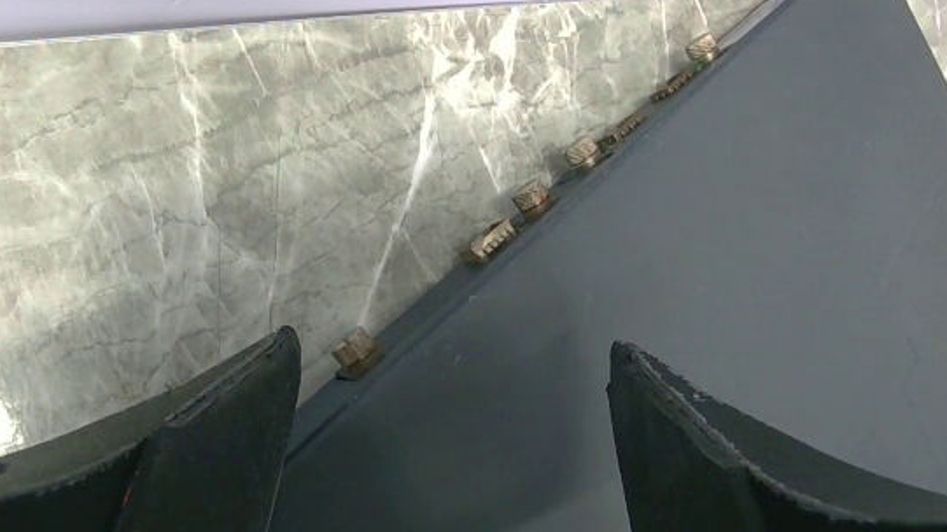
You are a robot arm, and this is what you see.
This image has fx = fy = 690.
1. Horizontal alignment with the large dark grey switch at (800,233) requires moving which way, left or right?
Looks like right.
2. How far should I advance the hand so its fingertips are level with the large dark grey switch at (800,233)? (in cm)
Estimated 7 centimeters.
